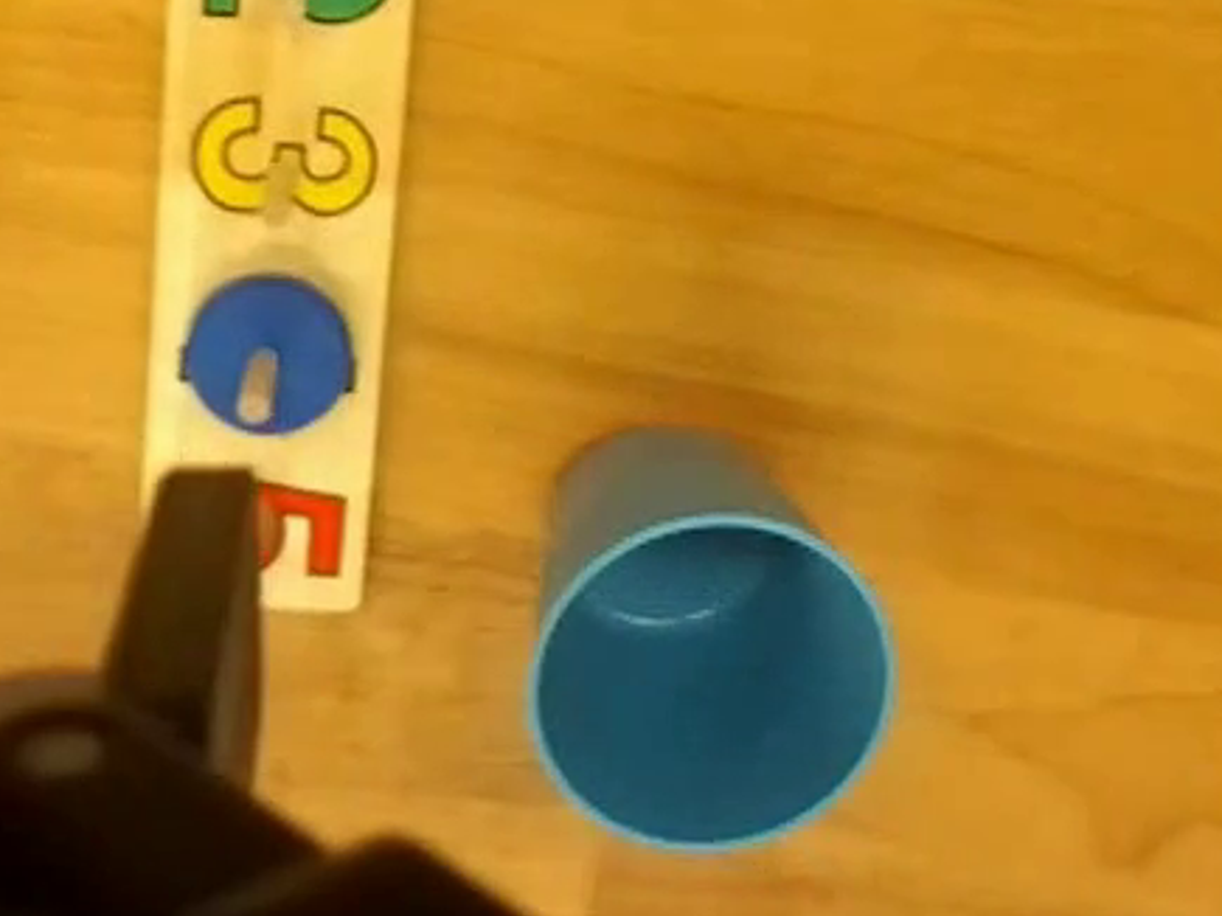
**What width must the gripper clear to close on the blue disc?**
3.9 centimeters

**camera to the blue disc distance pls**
47.9 centimeters

